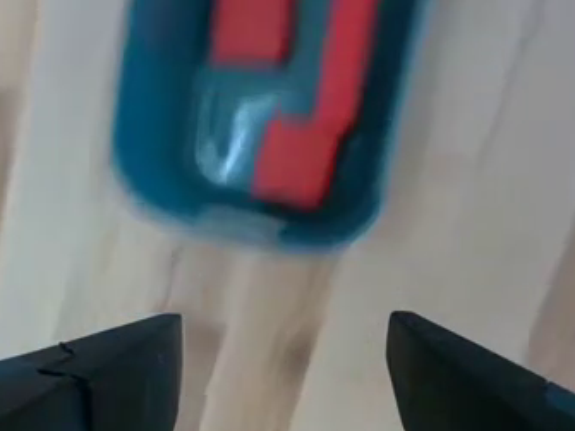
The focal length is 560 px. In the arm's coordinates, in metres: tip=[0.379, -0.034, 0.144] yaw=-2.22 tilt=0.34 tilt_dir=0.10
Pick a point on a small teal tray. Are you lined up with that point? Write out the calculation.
Small teal tray: pixel (191, 186)
Spot straight below the gripper: (331, 250)
Gap right in the image ≈ -0.060 m
Gap up in the image ≈ 0.030 m
Image right, in the arm's axes = (cos(yaw), sin(yaw)) = (cos(-2.22), sin(-2.22)) = (-0.605, -0.797)
Image up, in the arm's axes = (-sin(yaw), cos(yaw)) = (0.797, -0.605)
Move = gap right * image right + gap up * image up = -0.060 * (-0.605, -0.797) + 0.030 * (0.797, -0.605) = (0.060, 0.030) m
Target = tip + move = (0.379, -0.034) + (0.060, 0.030) = (0.439, -0.004) m
Length of the move = sqrt(0.060^2 + 0.030^2) = 0.067 m
Lined up (within 0.02 m)? 0.067 >= 0.02, so no
